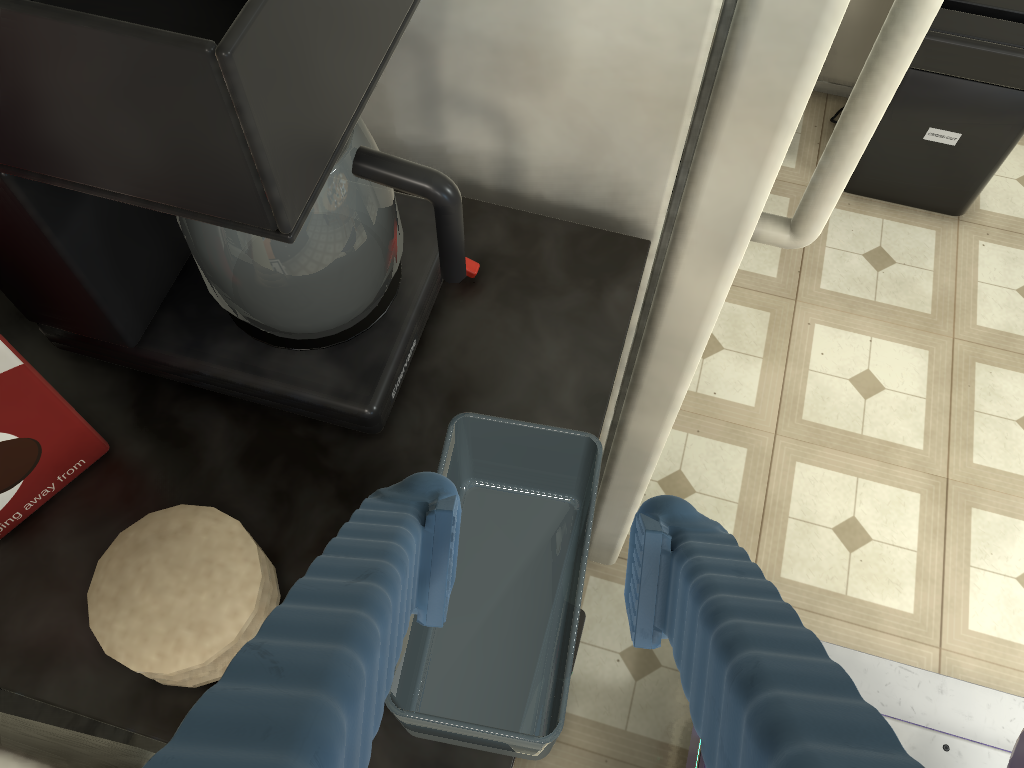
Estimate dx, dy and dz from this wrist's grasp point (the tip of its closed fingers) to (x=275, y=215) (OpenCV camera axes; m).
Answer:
(-0.107, -0.129, 0.045)

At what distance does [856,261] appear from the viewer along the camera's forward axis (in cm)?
170.9

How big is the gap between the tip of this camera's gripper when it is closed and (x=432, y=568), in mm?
48

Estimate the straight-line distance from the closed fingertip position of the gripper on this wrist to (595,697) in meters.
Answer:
1.096

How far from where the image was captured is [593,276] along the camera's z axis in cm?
58.5

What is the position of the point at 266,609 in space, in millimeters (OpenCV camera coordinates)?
(-131, 120, 445)

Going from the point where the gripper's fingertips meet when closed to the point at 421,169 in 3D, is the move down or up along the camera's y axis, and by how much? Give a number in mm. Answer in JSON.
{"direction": "up", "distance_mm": 169}

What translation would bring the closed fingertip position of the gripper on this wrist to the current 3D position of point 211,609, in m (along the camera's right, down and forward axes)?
(-0.161, 0.052, 0.122)

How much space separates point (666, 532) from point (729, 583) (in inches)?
2.27

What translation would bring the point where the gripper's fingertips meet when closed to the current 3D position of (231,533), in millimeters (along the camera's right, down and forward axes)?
(-158, 18, 143)

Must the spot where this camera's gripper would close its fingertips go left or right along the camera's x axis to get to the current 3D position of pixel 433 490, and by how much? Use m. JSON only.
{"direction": "left", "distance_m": 0.038}

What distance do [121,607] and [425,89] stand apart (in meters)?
0.371

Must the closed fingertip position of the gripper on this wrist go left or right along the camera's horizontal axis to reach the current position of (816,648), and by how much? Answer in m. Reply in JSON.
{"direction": "right", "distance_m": 0.051}

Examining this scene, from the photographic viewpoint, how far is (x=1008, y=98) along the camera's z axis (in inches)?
59.10

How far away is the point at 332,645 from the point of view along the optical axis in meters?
0.148

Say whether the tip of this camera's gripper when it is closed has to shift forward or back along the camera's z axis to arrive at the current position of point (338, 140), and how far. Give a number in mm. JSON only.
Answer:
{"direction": "forward", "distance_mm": 78}

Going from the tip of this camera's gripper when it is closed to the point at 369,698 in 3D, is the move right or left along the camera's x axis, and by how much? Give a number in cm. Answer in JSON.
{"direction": "left", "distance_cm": 3.7}

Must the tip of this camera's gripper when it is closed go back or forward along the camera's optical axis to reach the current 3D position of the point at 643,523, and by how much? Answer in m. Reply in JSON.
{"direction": "back", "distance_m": 0.024}

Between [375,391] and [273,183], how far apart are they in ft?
0.637

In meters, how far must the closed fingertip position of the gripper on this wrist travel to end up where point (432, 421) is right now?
0.244
